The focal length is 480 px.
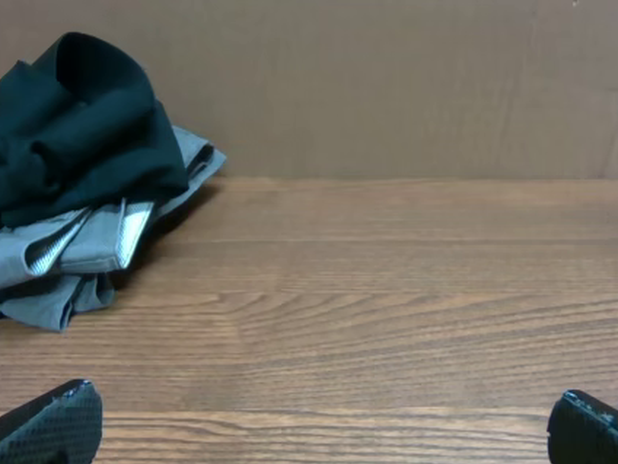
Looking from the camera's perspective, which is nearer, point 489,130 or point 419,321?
point 419,321

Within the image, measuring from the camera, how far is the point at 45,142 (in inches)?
14.41

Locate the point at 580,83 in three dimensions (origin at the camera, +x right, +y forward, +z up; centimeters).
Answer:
(32.4, 54.9, 17.6)

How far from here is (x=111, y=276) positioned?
429mm

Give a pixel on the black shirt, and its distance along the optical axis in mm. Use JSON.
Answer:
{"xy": [35, 143], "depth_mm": 369}

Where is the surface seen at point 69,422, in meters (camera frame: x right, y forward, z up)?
(-0.043, 0.086, -0.034)

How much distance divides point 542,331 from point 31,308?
389 millimetres

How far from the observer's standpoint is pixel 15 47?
1.761ft

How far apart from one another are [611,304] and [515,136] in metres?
0.278

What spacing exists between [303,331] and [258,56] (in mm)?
331

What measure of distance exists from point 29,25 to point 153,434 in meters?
0.467

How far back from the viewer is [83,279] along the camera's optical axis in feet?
1.223

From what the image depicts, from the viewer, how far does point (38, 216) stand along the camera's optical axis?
0.373 metres

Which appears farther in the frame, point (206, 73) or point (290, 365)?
point (206, 73)

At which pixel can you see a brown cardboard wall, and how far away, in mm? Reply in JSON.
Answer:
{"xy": [446, 64], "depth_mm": 540}

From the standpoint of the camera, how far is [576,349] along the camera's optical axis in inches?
13.01

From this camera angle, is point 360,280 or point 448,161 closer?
point 360,280

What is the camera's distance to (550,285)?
15.60 inches

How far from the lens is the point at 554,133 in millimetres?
581
